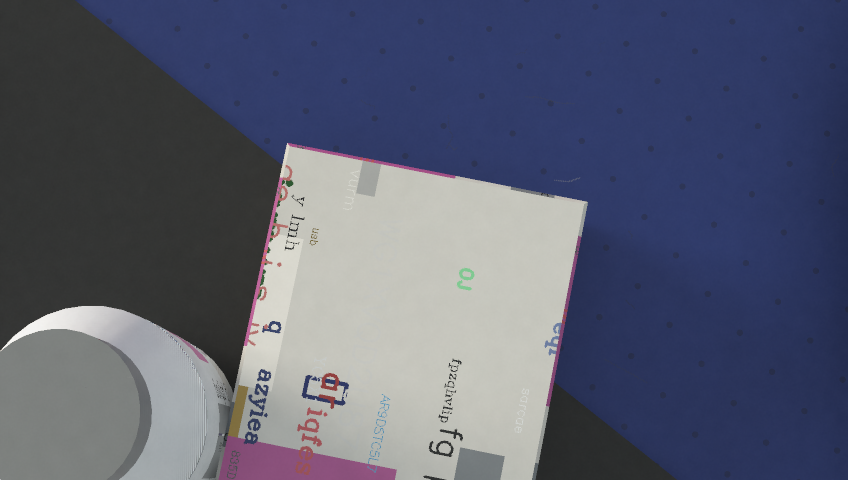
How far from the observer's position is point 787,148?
1.330ft

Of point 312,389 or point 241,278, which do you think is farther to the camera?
point 241,278

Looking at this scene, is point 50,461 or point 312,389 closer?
point 50,461

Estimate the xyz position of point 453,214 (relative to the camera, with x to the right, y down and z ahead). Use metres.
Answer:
(0.007, -0.006, 0.374)

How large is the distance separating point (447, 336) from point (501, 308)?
0.53 inches

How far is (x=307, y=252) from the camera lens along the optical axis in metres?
0.373

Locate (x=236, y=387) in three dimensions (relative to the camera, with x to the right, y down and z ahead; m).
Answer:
(-0.041, 0.032, 0.369)

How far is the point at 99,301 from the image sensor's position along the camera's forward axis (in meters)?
0.400

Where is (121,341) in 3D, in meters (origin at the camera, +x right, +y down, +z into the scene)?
(-0.057, 0.019, 0.320)

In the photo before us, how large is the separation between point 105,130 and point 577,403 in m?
0.130

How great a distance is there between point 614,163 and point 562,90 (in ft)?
0.071

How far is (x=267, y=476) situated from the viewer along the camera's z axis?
36.6cm

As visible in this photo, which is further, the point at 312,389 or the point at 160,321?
the point at 160,321

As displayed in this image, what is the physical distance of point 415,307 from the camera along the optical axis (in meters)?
0.371

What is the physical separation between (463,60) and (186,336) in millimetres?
93

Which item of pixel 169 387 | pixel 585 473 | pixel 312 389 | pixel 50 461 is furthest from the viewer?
pixel 585 473

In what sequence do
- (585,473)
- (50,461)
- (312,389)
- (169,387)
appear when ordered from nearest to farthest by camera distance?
(50,461) → (169,387) → (312,389) → (585,473)

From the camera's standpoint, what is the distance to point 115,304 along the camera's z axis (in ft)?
1.312

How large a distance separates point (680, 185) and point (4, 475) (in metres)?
0.180

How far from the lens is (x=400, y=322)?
371 mm

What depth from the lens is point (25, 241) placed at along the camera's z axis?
0.402 m

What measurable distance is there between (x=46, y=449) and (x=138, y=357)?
27mm

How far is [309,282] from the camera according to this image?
372mm
